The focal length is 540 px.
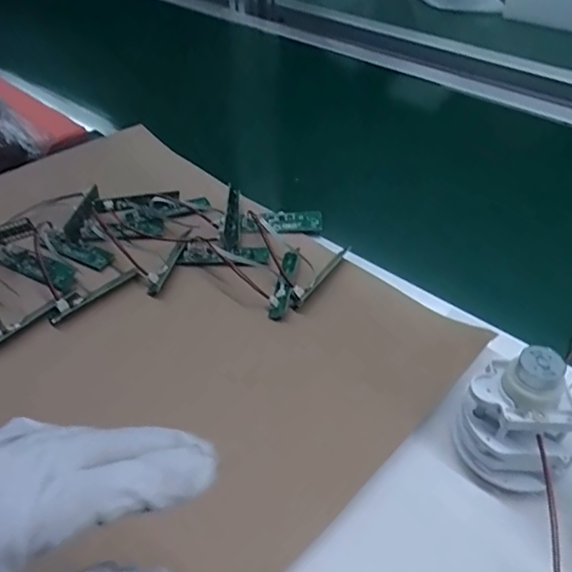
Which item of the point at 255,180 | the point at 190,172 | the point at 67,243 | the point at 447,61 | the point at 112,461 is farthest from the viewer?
the point at 255,180

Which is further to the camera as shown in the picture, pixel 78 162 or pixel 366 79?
pixel 366 79

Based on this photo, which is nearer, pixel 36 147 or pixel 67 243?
pixel 67 243

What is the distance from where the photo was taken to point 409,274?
59.61 inches

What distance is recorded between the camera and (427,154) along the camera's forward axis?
4.465 feet

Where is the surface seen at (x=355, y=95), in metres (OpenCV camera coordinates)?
(0.171, -0.469, 1.318)

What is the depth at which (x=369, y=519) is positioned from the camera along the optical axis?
0.992 feet

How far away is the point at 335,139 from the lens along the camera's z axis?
4.407 feet

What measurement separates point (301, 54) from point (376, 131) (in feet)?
0.864

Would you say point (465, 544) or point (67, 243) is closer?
point (465, 544)

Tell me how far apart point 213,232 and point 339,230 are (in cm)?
97.2

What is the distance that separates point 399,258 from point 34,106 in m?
1.104

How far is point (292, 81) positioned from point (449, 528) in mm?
1155

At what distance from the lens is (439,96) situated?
129.8cm

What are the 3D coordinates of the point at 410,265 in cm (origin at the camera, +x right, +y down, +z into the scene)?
(34.8, -5.8, 149.9)

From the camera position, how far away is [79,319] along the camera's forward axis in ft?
1.428

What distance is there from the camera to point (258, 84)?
1.244m

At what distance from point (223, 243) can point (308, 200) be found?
884mm

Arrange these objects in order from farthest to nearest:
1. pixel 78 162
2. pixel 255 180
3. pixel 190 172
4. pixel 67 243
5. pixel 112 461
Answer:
pixel 255 180 → pixel 190 172 → pixel 78 162 → pixel 67 243 → pixel 112 461

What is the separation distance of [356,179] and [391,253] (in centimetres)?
23.4

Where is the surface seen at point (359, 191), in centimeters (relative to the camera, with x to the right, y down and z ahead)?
(18.9, -24.4, 138.4)

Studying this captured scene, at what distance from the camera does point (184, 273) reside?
0.469m

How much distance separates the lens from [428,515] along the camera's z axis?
309mm
